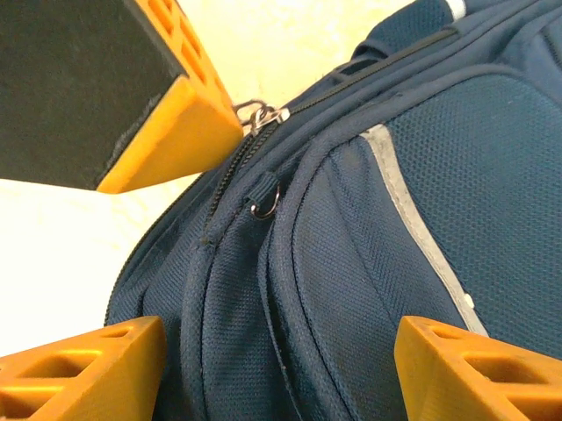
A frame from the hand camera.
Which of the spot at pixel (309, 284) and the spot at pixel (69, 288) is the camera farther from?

The spot at pixel (69, 288)

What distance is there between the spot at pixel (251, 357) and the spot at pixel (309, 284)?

2.5 cm

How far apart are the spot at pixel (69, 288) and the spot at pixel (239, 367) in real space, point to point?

15.0 cm

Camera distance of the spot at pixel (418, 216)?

11.1 cm

